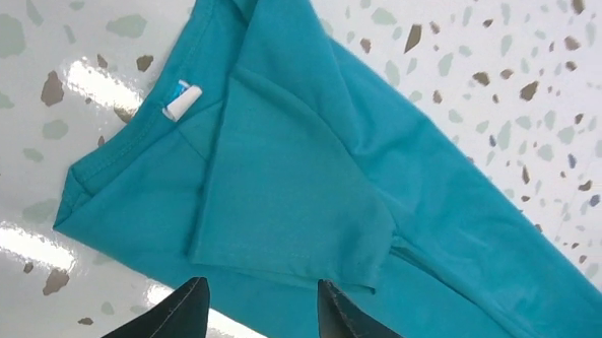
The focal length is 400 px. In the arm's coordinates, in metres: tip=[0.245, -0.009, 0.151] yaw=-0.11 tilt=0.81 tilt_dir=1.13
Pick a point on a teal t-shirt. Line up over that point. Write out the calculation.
Teal t-shirt: at (297, 166)
Going straight down, the gripper lands at: (208, 239)
Gap right in the picture ≈ 0.067 m
Gap up in the picture ≈ 0.051 m
Picture right, in the arm's axes = (cos(yaw), sin(yaw)) = (cos(-0.11), sin(-0.11)) = (0.994, -0.110)
Picture up, in the arm's axes = (-sin(yaw), cos(yaw)) = (0.110, 0.994)
Move = gap right · picture right + gap up · picture up = 0.067 · (0.994, -0.110) + 0.051 · (0.110, 0.994) = (0.072, 0.043) m
Target = tip + move = (0.245, -0.009) + (0.072, 0.043) = (0.317, 0.034) m
Distance to move = √(0.072² + 0.043²) = 0.084 m
Lined up before the move (within 0.02 m)? 0.084 ≥ 0.02, so no
